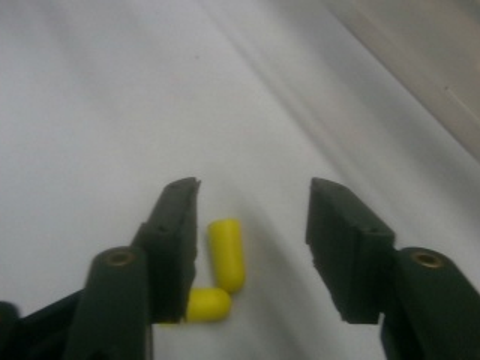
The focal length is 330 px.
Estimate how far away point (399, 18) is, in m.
0.177
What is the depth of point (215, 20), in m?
0.174
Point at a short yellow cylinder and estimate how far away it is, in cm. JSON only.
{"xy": [224, 228], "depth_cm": 11.8}
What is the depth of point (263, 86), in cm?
15.7
